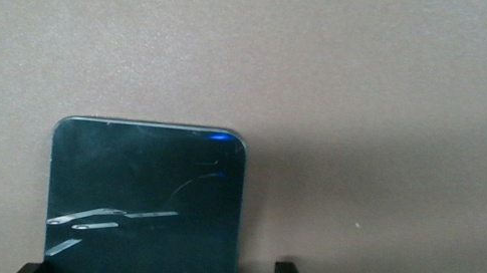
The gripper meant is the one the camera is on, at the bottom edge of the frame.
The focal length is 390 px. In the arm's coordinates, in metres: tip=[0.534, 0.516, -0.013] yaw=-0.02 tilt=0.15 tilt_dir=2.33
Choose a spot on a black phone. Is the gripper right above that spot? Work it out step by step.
Black phone: at (148, 220)
Spot straight below the gripper: (163, 271)
Error right in the image: about -0.002 m
Error up in the image: about 0.027 m
Image right, in the arm's axes = (cos(yaw), sin(yaw)) = (cos(-0.02), sin(-0.02)) = (1.000, -0.020)
Image up, in the arm's axes = (-sin(yaw), cos(yaw)) = (0.020, 1.000)
Move = error right * image right + error up * image up = -0.002 * (1.000, -0.020) + 0.027 * (0.020, 1.000) = (-0.001, 0.027) m
New position = tip + move = (0.534, 0.516) + (-0.001, 0.027) = (0.533, 0.543) m
Distance to move = sqrt((-0.001)^2 + 0.027^2) = 0.027 m
Lined up (within 0.02 m)? 0.027 >= 0.02, so no
